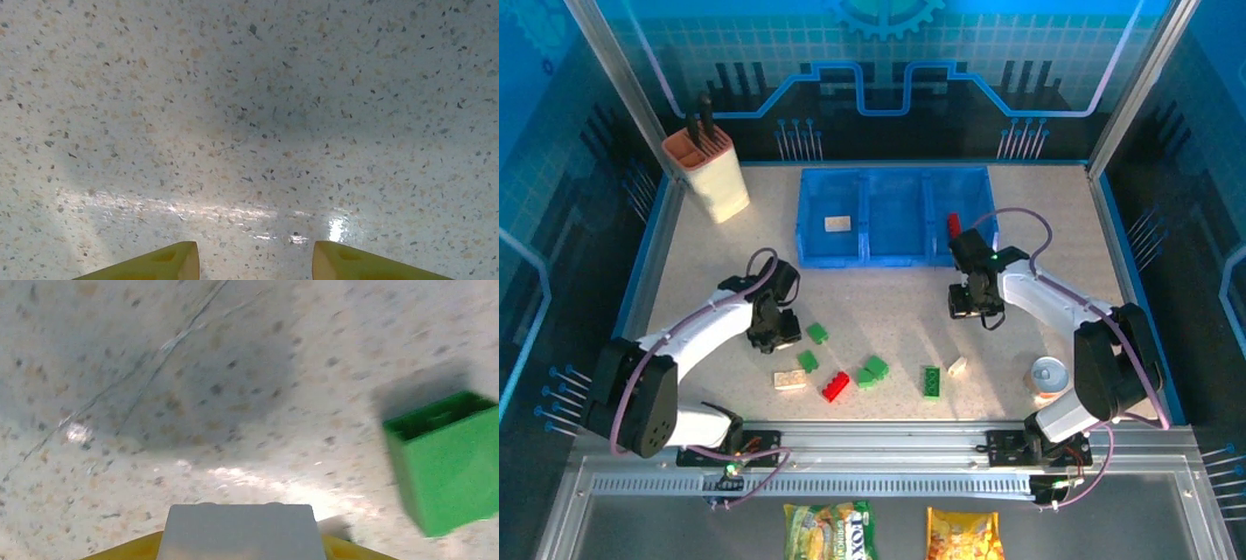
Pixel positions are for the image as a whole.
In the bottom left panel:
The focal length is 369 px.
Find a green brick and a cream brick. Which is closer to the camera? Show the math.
Green brick: pixel (449, 462), depth: about 11.1 cm
Cream brick: pixel (242, 541), depth: about 7.5 cm
Depths: 7.5 < 11.1
Closer: cream brick
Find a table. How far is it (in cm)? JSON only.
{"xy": [124, 335], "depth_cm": 10.4}
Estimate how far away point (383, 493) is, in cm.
13.0
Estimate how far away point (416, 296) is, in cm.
10.6
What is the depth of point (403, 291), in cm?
10.6
